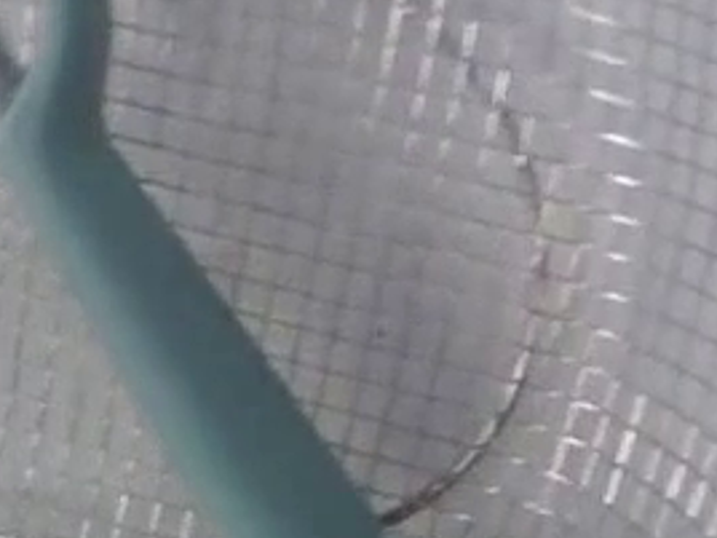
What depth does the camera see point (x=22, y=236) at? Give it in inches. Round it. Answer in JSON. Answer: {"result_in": 10}
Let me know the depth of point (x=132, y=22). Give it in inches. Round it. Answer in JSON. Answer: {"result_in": 9}
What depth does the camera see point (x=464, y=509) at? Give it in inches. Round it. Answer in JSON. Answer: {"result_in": 9}
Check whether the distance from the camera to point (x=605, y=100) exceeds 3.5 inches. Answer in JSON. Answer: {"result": true}
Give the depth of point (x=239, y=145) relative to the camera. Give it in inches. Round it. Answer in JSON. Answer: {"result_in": 9}
